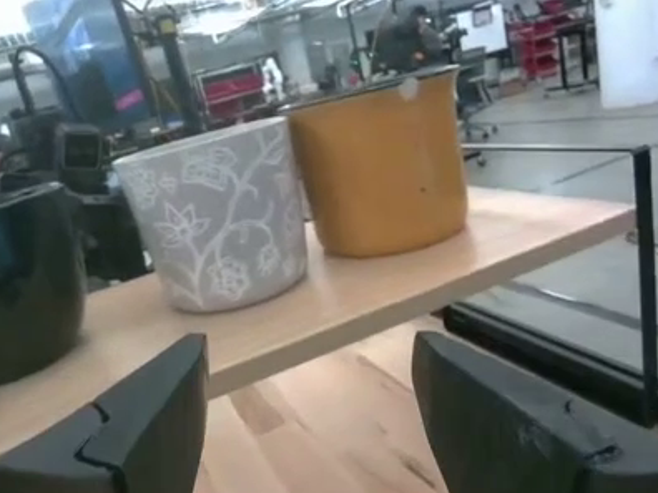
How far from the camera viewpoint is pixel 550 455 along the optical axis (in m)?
0.07

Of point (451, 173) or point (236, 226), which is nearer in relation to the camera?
point (236, 226)

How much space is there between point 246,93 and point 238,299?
418.7cm

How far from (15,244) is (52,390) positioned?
72 mm

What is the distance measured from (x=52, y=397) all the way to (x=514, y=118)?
5.04m

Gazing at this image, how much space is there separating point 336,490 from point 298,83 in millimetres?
4241

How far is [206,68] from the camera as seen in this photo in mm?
4087

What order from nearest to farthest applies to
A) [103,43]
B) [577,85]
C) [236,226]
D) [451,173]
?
1. [236,226]
2. [451,173]
3. [103,43]
4. [577,85]

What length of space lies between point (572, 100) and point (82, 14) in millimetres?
4861

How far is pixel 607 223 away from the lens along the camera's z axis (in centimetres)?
32.5

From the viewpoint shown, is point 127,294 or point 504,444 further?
point 127,294

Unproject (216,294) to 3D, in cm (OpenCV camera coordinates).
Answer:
(-6.1, 2.6, 28.4)

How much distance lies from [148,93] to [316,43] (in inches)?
142.95

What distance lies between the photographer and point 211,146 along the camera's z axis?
258 mm

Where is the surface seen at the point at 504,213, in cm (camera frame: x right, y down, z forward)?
(11.1, -2.1, 36.5)

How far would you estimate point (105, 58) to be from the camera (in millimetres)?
977

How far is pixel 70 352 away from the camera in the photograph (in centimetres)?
27.6

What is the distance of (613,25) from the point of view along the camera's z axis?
13.719ft

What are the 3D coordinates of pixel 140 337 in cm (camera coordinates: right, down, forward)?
(-10.1, 4.9, 27.7)

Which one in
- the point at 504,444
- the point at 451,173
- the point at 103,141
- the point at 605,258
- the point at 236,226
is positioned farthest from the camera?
the point at 605,258

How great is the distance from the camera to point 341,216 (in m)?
0.33

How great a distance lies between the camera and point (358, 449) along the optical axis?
385 mm

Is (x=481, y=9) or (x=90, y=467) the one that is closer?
(x=90, y=467)
